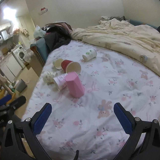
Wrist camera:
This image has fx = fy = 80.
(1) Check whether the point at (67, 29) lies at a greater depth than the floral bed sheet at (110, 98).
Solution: Yep.
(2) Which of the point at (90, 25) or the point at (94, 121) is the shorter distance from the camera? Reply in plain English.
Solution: Of the two, the point at (90, 25) and the point at (94, 121), the one nearest the camera is the point at (94, 121).
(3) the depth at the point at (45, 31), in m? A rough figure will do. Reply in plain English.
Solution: The camera's distance to the point at (45, 31) comes out to 1.03 m.
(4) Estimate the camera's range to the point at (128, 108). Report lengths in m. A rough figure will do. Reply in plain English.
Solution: Along the camera's viewing axis, the point at (128, 108) is 0.21 m out.
